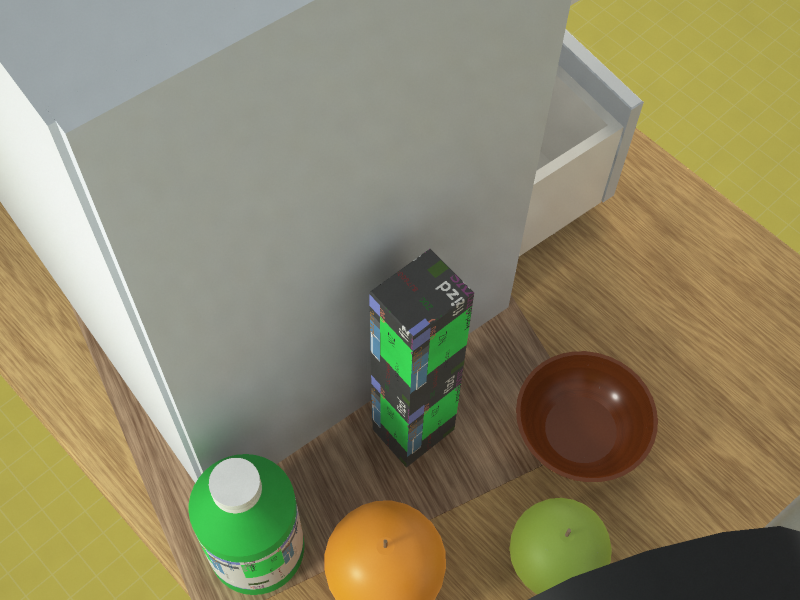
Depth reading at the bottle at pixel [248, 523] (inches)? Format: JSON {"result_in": 26.4}
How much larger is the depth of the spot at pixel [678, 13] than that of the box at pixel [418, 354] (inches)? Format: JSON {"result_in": 58.9}
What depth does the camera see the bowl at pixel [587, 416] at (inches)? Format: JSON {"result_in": 32.4}
